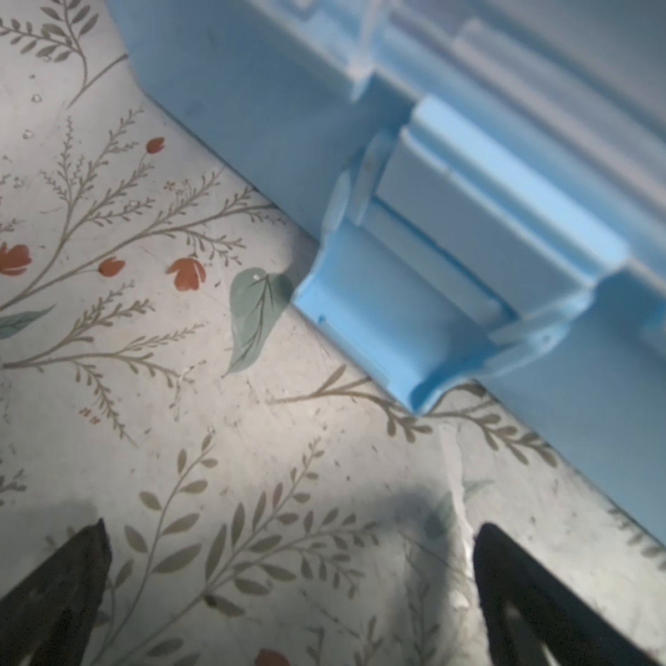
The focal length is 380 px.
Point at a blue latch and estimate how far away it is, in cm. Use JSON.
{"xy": [463, 262], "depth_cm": 6.6}
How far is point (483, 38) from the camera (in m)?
0.06
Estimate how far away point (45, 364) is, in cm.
11.3
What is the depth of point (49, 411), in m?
0.11
